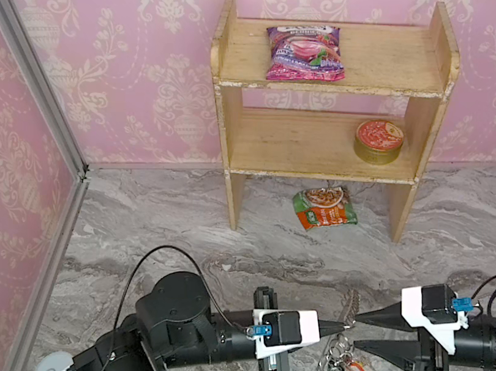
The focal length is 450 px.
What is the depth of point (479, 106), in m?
1.111
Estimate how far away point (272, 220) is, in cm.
112.1
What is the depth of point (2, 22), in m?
0.920
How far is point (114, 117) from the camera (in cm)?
114.7
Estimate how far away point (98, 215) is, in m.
1.136
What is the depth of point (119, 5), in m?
0.936
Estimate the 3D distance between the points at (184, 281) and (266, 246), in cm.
62.5
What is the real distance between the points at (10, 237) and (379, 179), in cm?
78.2
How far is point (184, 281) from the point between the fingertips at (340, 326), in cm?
20.1
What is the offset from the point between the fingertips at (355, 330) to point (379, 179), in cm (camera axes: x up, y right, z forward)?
20.4, 11.6, 37.2
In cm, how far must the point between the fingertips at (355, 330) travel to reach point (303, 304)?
44.7
